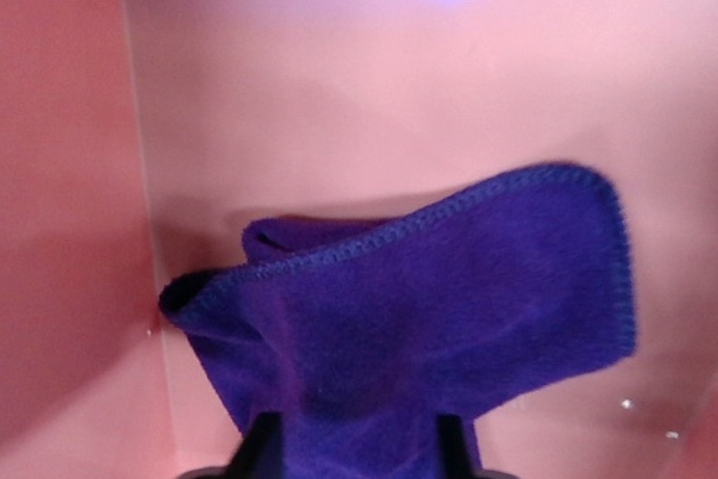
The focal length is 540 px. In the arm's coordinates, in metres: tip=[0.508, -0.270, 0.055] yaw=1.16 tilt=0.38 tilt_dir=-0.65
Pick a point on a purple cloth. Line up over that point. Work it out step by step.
Purple cloth: pixel (361, 329)
Where the gripper would land: (367, 415)
Error right in the picture ≈ -0.003 m
Error up in the picture ≈ 0.025 m
Picture right, in the arm's axes = (cos(yaw), sin(yaw)) = (cos(1.16), sin(1.16)) = (0.399, 0.917)
Picture up, in the arm's axes = (-sin(yaw), cos(yaw)) = (-0.917, 0.399)
Move = error right × picture right + error up × picture up = -0.003 × (0.399, 0.917) + 0.025 × (-0.917, 0.399) = (-0.024, 0.007) m
Target = tip + move = (0.508, -0.270) + (-0.024, 0.007) = (0.484, -0.263) m
Distance to move = √((-0.024)² + 0.007²) = 0.025 m
Lined up before the move (within 0.02 m)? 0.025 ≥ 0.02, so no
